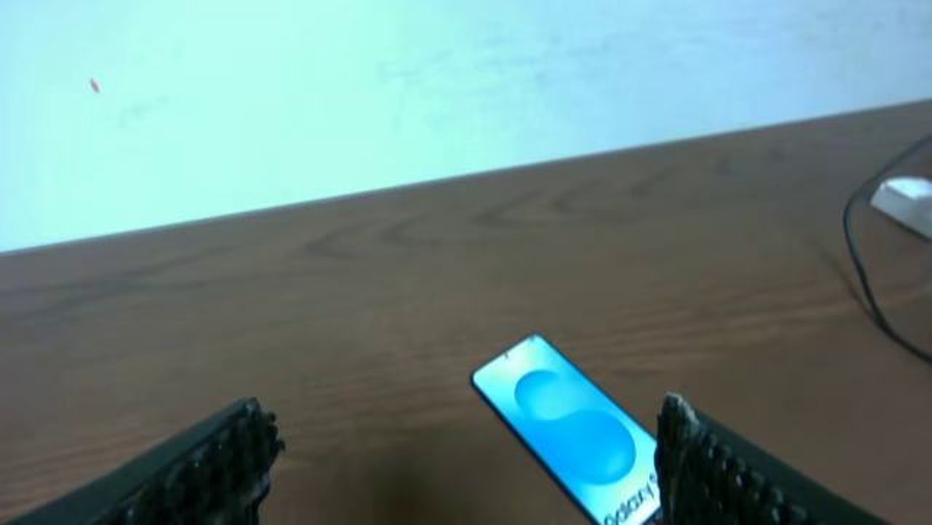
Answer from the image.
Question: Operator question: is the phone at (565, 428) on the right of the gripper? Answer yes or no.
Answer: Yes

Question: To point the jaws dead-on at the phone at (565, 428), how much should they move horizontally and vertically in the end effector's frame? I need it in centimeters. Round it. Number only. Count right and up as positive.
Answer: [7, -18]

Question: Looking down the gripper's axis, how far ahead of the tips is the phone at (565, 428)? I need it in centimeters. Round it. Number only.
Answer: 18

